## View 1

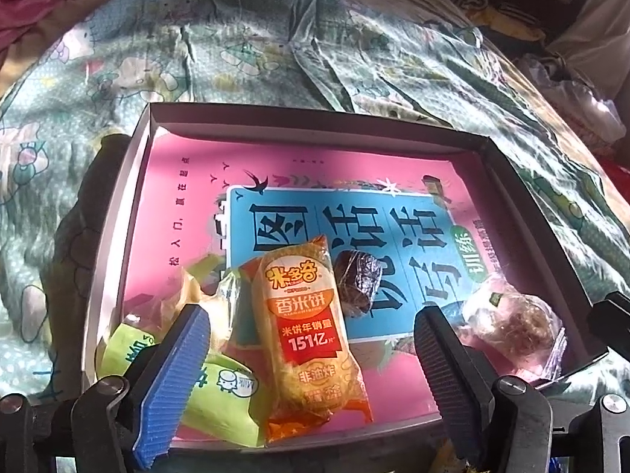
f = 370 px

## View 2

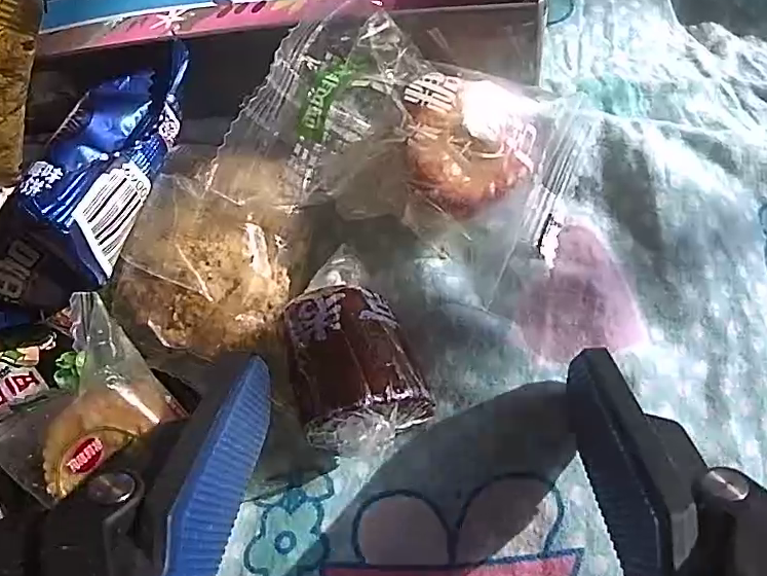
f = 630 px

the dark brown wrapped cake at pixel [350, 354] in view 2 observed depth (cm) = 12
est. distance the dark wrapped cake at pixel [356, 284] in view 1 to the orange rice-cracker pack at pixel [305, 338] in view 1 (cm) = 4
